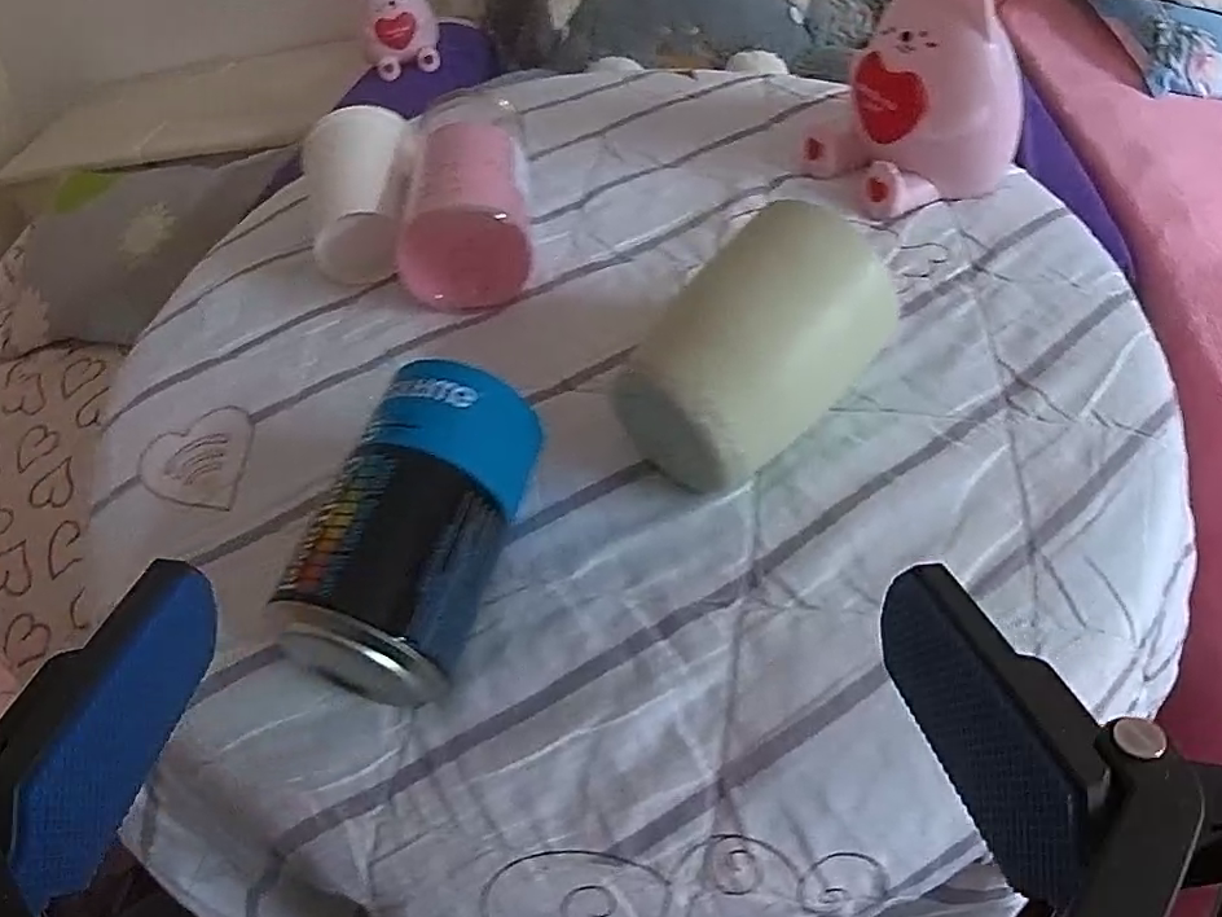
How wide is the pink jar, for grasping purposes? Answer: Around 58 mm
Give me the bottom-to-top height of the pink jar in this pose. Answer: Around 61 mm
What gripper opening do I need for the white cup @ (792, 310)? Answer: Around 71 mm
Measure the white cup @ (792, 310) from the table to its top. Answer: Around 71 mm
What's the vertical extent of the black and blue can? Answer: Around 59 mm
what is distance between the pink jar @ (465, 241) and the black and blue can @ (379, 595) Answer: Around 200 mm
